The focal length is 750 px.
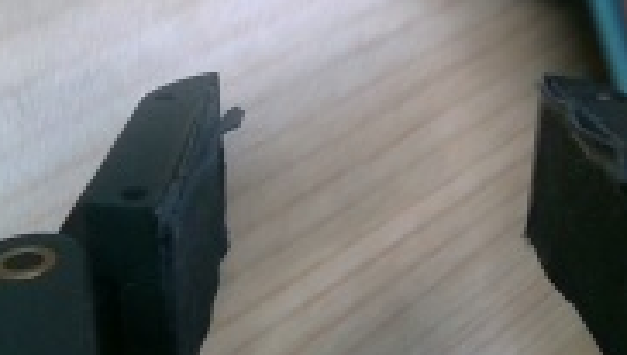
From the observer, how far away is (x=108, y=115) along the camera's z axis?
0.383 feet

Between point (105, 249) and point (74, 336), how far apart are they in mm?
12

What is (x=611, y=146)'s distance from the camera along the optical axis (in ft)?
0.269

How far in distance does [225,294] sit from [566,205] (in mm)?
54

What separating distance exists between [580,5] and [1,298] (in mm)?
123

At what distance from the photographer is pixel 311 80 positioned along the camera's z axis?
12.8 cm

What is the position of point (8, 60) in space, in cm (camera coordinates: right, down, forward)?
(-4.7, -1.8, 11.4)

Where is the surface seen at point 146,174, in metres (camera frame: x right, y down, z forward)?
(-0.017, 0.000, 0.076)

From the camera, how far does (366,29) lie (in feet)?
0.436

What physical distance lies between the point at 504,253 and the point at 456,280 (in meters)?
0.011

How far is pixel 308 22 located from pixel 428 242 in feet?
0.142

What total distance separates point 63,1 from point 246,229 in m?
0.047

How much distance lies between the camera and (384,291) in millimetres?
125

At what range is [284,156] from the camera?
0.407 ft

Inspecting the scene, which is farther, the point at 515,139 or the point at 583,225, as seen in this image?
the point at 515,139

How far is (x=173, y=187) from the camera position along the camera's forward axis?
7.4 cm

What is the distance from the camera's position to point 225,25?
12.5 cm

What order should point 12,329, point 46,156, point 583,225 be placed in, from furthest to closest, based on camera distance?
point 46,156 → point 583,225 → point 12,329

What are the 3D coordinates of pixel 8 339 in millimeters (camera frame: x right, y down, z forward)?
(-25, 13, 61)

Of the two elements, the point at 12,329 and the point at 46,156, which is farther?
the point at 46,156

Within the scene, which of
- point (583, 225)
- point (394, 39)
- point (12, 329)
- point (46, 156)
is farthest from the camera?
point (394, 39)

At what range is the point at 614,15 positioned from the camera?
4.85 inches

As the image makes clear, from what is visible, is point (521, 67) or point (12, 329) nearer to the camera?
point (12, 329)
